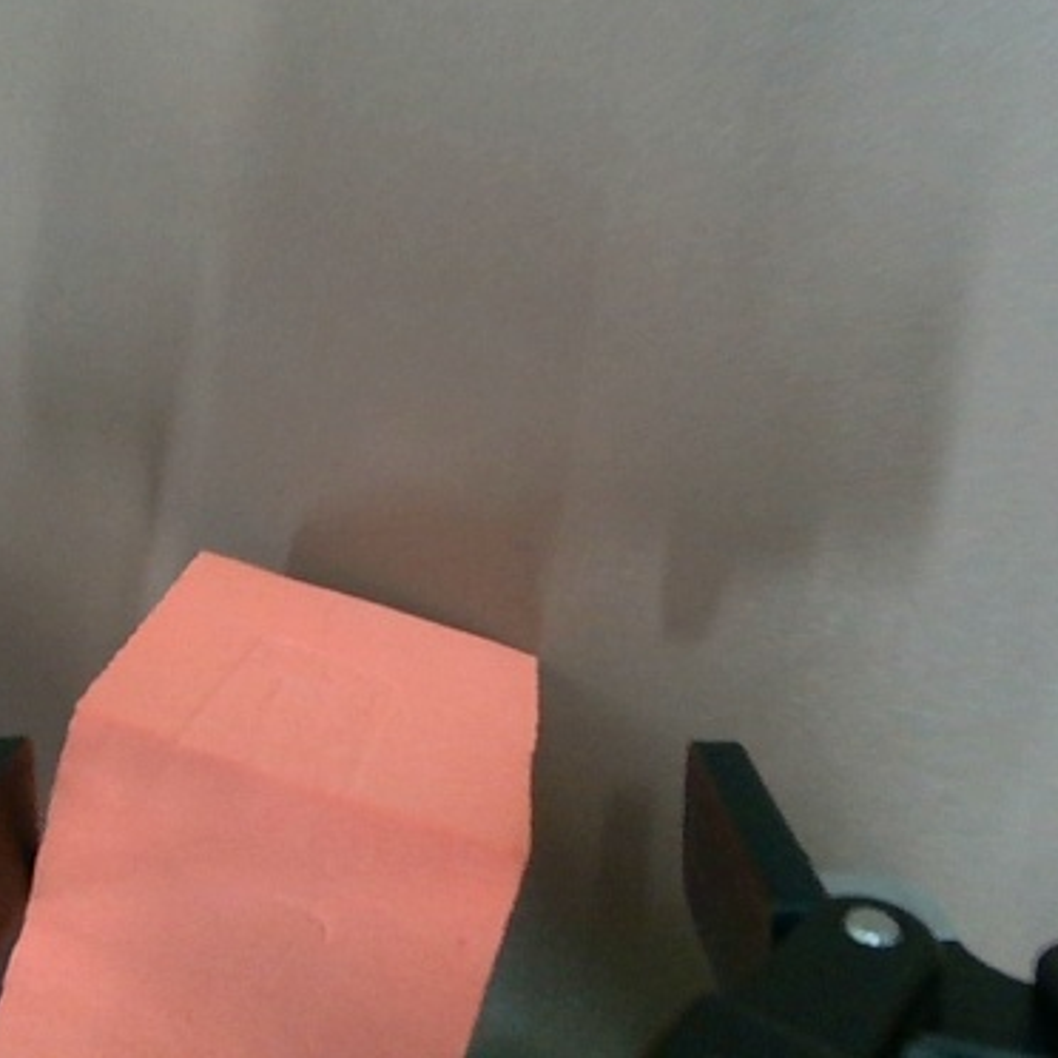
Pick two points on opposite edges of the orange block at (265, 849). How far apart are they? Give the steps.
Real size: about 5.7 cm
Opposite edges: (56, 794), (507, 913)
Apparent size = sqrt((507 - 56)^2 + (913 - 794)^2) = 466 px
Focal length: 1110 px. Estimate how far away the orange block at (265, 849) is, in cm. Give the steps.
Depth = focal length * real size / apparent size = 1110 * 5.7 / 466 = 13.6 cm
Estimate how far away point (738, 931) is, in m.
0.125
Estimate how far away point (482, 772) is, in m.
0.145
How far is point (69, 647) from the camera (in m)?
0.216
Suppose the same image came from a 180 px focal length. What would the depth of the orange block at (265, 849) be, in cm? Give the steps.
Depth = focal length * real size / apparent size = 180 * 5.7 / 466 = 2.2 cm
